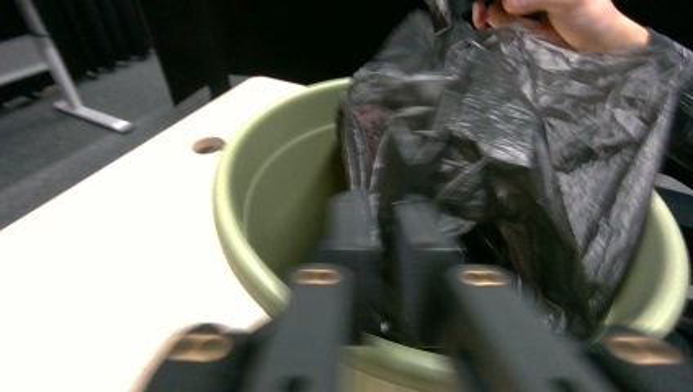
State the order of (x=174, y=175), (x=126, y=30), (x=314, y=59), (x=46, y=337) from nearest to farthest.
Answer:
(x=46, y=337)
(x=174, y=175)
(x=314, y=59)
(x=126, y=30)

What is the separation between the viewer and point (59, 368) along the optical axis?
0.928ft

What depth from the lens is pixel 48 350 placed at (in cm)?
29.3

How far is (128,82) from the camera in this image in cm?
214.7

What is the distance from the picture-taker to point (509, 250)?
138mm

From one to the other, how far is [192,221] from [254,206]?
0.800ft

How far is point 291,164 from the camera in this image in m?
0.240

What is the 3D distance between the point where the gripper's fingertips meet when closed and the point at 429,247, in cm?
3.6

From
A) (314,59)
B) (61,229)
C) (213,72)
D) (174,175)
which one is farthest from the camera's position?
(213,72)

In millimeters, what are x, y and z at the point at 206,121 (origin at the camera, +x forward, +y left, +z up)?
(579, 229, 122)

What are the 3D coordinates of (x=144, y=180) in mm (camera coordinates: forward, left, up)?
(461, 263, 21)

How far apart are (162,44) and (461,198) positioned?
1617mm

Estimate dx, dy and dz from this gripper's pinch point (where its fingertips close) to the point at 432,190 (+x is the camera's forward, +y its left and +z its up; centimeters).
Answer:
(2.3, -2.3, 1.0)

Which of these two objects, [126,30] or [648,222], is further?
[126,30]

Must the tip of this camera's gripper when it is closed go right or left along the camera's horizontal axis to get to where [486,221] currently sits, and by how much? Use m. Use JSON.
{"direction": "right", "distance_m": 0.045}

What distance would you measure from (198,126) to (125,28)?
2282 mm

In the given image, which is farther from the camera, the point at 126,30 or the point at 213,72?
the point at 126,30

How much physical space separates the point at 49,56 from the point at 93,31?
55.7 centimetres

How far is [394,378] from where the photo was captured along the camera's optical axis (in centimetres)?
8.7

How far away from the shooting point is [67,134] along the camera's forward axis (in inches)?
67.02

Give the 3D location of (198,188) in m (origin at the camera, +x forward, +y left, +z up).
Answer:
(0.454, 0.190, 0.010)

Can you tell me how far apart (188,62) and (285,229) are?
1.568 m

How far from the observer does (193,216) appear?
416mm

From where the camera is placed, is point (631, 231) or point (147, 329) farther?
point (147, 329)

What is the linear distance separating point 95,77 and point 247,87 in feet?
6.884

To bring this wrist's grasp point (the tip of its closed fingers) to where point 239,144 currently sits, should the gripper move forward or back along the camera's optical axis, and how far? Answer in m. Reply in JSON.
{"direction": "forward", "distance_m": 0.074}

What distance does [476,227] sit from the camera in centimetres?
14.0
